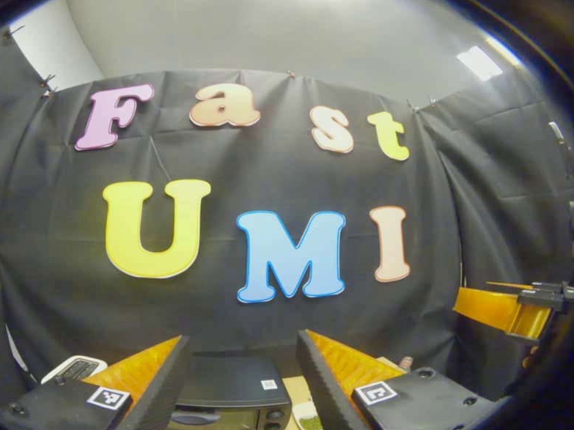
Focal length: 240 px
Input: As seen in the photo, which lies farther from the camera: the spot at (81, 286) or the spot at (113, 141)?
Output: The spot at (113, 141)
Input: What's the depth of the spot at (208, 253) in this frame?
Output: 52.4 centimetres
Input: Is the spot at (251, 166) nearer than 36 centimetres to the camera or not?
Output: No
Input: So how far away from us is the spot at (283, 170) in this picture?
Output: 59.9 centimetres
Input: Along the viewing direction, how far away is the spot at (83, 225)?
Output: 44.3 centimetres
